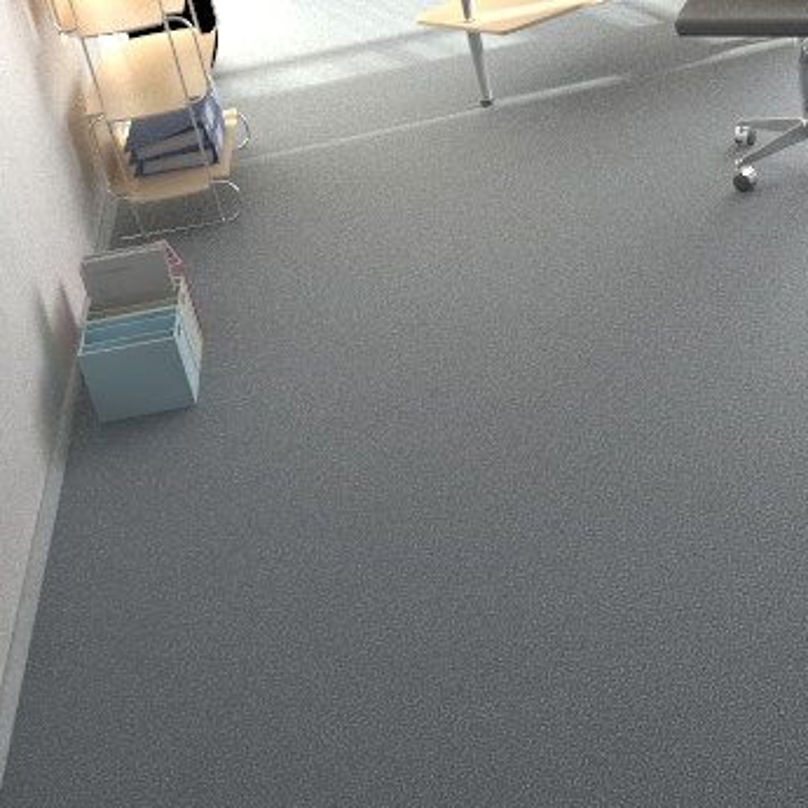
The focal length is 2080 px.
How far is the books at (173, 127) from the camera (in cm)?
631.5
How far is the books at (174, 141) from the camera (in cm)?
634.7
